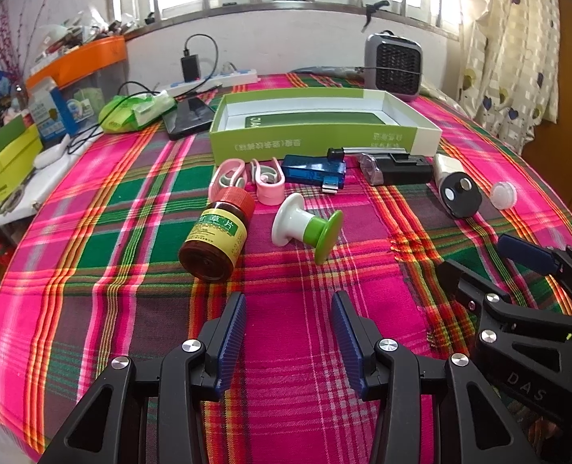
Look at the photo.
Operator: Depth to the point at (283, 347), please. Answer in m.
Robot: 0.110m
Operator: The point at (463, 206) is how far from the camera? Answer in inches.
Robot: 6.5in
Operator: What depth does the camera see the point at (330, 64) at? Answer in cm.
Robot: 57.1cm
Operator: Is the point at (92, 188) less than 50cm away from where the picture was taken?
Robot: yep
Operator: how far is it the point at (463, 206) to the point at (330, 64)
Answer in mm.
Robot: 604mm
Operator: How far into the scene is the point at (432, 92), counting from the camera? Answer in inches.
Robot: 18.5in
